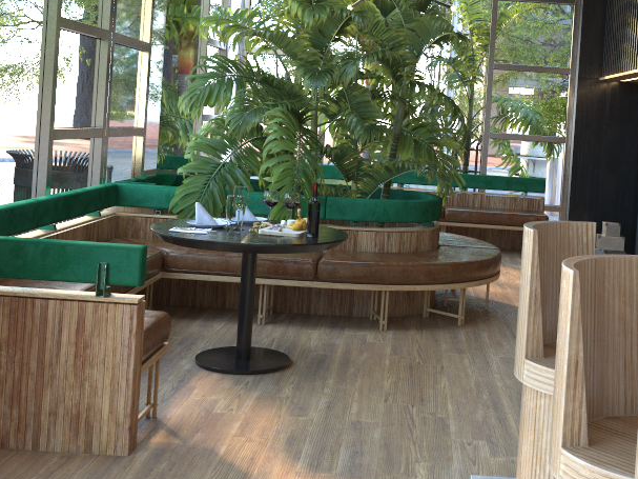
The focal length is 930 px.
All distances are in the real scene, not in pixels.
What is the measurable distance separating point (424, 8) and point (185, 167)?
2264 mm

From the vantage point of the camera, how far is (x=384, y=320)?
6.40m

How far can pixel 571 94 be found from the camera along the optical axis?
10.6 meters

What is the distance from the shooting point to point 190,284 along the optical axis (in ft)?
22.6

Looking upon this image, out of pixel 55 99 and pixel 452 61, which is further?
pixel 452 61

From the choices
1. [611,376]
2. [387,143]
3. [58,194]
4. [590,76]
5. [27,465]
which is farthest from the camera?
[590,76]

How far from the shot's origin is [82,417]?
4011mm

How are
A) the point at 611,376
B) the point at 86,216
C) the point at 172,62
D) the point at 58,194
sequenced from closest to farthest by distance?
the point at 611,376, the point at 58,194, the point at 86,216, the point at 172,62

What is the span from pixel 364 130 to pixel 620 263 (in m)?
4.37

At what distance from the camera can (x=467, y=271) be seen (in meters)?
6.51

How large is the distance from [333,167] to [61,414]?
7093mm

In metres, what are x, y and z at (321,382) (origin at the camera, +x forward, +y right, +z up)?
(5.14, 0.02, -0.76)

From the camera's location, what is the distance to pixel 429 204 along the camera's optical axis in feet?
22.6

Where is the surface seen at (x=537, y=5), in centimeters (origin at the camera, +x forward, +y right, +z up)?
(1055, 255, 272)

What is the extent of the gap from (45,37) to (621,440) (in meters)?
4.66

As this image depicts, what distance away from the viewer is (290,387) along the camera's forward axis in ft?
16.5

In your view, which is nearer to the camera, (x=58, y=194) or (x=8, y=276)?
(x=8, y=276)

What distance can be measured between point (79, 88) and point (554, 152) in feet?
20.1

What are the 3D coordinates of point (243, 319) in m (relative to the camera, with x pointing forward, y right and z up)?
(5.42, -0.42, -0.44)

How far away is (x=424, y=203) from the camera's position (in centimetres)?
684

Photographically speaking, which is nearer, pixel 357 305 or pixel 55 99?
pixel 55 99

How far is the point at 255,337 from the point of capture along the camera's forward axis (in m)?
6.07

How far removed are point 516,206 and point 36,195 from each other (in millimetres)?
6211
